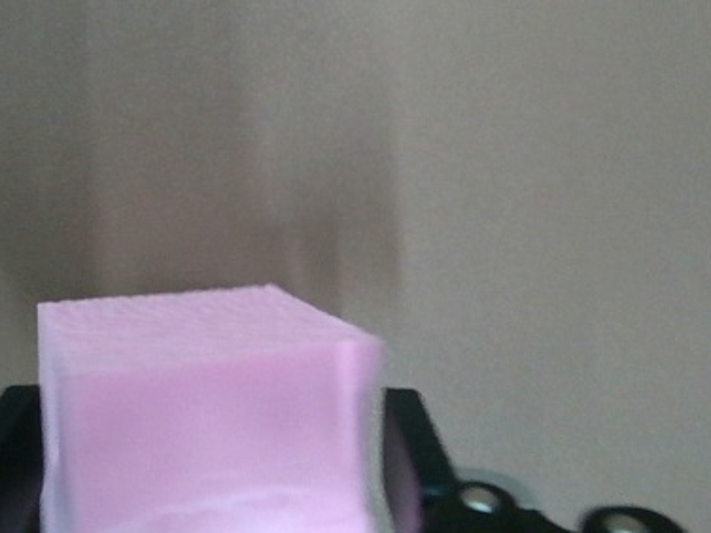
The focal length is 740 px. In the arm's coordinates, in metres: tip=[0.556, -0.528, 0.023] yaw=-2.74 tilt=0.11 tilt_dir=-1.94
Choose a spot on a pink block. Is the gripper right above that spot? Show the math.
Pink block: pixel (205, 431)
Spot straight below the gripper: (211, 443)
Gap right in the picture ≈ -0.001 m
Gap up in the picture ≈ 0.010 m
Picture right, in the arm's axes = (cos(yaw), sin(yaw)) = (cos(-2.74), sin(-2.74)) = (-0.920, -0.391)
Picture up, in the arm's axes = (-sin(yaw), cos(yaw)) = (0.391, -0.920)
Move = gap right × picture right + gap up × picture up = -0.001 × (-0.920, -0.391) + 0.010 × (0.391, -0.920) = (0.005, -0.009) m
Target = tip + move = (0.556, -0.528) + (0.005, -0.009) = (0.561, -0.537) m
Distance to move = √(0.005² + (-0.009)²) = 0.010 m
Lined up (within 0.02 m)? 0.010 < 0.02, so yes
